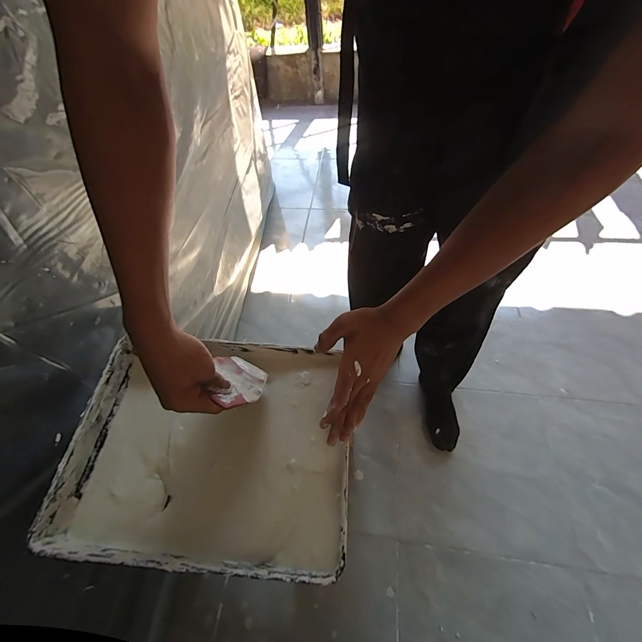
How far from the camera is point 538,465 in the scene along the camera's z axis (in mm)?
776

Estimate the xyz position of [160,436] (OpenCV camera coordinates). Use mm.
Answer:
(-227, 163, 433)

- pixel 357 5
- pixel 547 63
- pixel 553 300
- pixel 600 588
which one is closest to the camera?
pixel 547 63

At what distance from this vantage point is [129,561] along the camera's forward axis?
33.1 centimetres

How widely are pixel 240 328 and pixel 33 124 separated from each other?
2.488 ft

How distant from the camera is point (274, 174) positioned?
1498 mm

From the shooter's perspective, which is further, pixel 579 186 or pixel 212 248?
pixel 212 248

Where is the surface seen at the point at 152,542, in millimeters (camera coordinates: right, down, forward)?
(-206, 270, 373)

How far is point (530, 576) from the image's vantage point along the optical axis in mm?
674

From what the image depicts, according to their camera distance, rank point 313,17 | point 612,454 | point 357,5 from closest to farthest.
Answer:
1. point 357,5
2. point 612,454
3. point 313,17

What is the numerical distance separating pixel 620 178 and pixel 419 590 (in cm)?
83.5

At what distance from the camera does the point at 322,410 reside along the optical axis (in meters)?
0.431

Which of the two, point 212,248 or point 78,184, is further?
point 212,248

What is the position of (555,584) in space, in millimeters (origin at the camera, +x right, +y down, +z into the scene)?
(503, 565, 657)

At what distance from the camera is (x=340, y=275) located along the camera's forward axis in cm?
118.5

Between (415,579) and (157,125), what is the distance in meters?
0.933

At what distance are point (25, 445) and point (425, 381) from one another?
2.793 feet

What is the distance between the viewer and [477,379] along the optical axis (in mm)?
907

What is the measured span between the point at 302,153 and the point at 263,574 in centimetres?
174.4

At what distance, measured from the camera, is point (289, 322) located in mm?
1085

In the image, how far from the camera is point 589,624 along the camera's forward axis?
2.035 ft

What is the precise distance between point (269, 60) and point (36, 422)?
1924 millimetres

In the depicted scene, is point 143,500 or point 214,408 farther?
point 143,500
